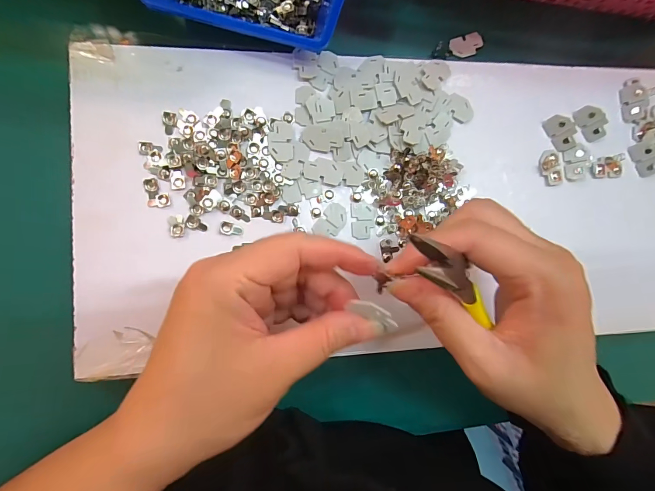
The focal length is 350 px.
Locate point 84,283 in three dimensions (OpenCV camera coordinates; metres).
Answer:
(-0.148, 0.023, 0.211)

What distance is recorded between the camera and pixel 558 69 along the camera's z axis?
10.26 inches

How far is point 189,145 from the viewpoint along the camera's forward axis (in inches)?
8.66

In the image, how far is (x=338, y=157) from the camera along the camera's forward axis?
23.7 cm

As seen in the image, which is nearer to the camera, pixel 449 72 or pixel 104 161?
pixel 104 161

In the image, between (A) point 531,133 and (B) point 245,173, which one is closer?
(B) point 245,173

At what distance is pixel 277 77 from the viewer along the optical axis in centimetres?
23.4

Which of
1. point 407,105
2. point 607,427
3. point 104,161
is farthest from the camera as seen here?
point 407,105

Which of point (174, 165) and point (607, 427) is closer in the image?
point (607, 427)

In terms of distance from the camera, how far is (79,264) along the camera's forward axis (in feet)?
0.690

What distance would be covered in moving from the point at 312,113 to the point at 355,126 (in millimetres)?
30

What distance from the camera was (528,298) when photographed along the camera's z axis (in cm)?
15.1

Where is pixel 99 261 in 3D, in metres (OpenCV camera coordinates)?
(-0.140, 0.010, 0.213)

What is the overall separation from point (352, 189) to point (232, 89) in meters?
0.104

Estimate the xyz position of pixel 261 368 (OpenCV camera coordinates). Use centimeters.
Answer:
(-2.8, 5.2, 14.7)

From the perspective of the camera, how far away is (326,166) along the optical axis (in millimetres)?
234

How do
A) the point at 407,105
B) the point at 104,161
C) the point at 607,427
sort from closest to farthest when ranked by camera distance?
the point at 607,427, the point at 104,161, the point at 407,105

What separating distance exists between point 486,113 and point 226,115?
18.6 cm

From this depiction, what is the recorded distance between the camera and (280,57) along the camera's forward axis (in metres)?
0.234

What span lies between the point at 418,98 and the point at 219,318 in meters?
0.199

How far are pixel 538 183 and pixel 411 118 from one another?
11.0cm

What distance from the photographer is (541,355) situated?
152 mm

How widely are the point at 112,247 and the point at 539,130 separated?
0.310 metres
